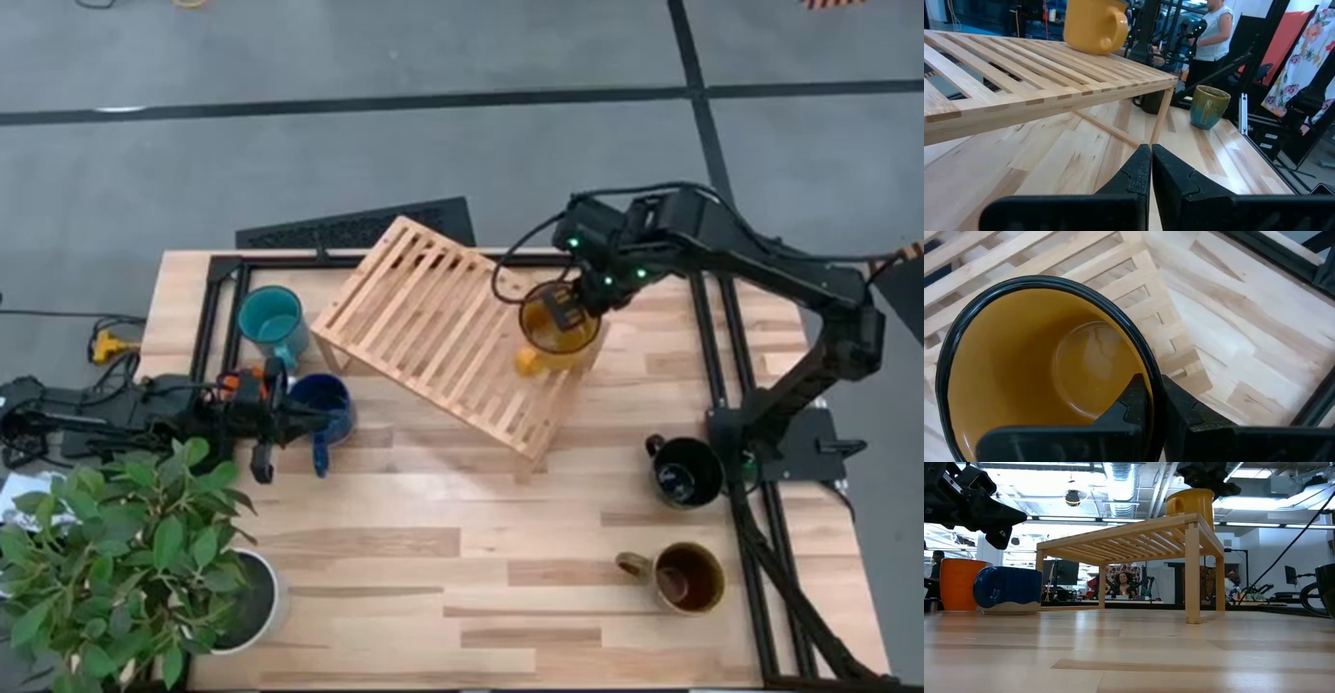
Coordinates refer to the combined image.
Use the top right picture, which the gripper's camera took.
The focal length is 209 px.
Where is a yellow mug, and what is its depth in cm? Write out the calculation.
Pixel: (1095, 26)
Opposite edges: (1064, 27), (1127, 27)
Size in pixels = 1127 - 1064 = 63 px
Actual size ≈ 11.3 cm
Distance from the camera = focal length · actual size / size in pixels = 209 · 11.3 / 63 = 37.5 cm
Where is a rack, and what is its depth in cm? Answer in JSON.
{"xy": [1040, 76], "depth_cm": 21.4}
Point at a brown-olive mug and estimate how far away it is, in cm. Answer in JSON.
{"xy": [1210, 107], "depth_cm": 61.4}
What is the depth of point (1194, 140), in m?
0.577
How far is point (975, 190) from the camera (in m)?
0.271
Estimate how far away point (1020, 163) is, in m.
0.332
